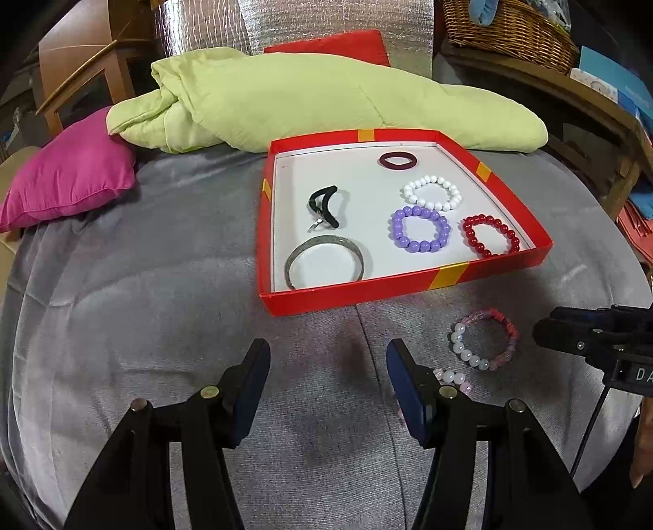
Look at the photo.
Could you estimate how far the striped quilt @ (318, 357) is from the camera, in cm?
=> Striped quilt not visible
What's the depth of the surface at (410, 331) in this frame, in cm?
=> 16.4 centimetres
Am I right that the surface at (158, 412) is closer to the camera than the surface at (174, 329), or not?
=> Yes
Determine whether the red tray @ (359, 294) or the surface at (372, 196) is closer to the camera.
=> The red tray @ (359, 294)
